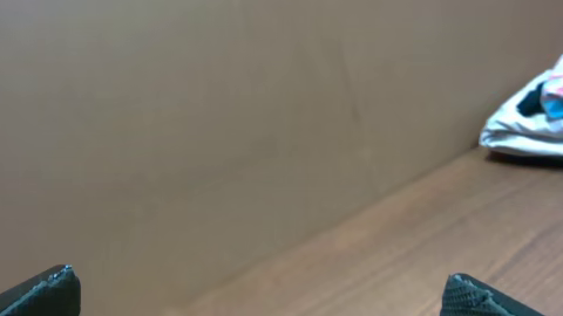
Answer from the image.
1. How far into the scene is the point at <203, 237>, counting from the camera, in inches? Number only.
24.2
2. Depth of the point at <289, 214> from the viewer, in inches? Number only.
26.2
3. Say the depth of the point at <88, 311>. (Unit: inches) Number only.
22.7
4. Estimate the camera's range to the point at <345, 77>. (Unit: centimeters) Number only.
63.5
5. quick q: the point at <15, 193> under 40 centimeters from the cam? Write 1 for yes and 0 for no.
0
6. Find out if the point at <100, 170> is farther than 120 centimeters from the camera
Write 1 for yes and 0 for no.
0
